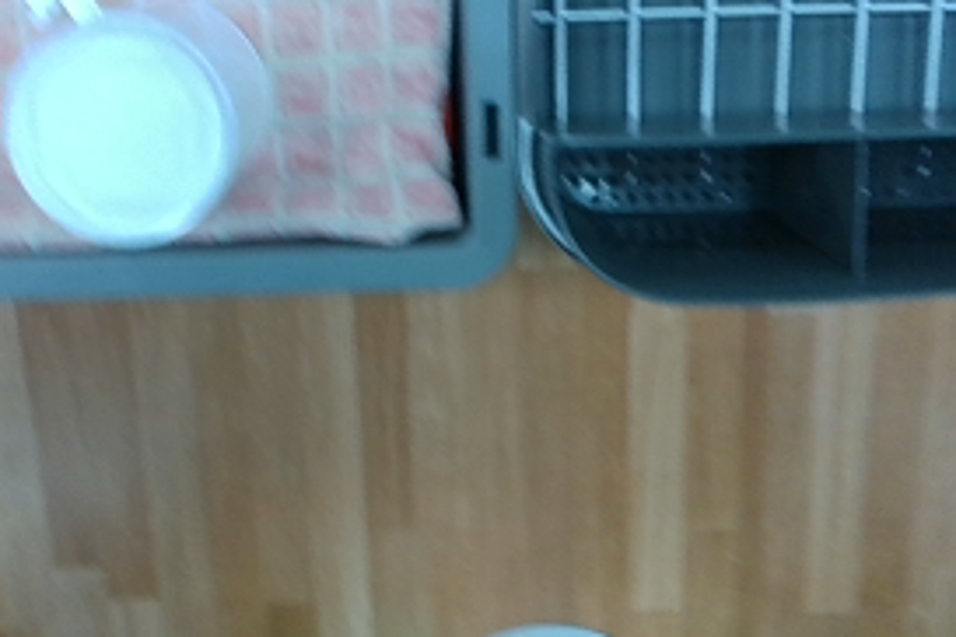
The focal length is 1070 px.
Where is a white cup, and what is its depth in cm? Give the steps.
Pixel: (141, 113)
Endpoints: (12, 77), (248, 157)
Apparent size = sqrt((248 - 12)^2 + (157 - 77)^2) = 249 px
Physical size: about 7.3 cm
Distance = focal length * physical size / apparent size = 1070 * 7.3 / 249 = 31.4 cm
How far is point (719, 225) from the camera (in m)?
0.444
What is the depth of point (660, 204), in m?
0.447
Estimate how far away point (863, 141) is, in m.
0.350
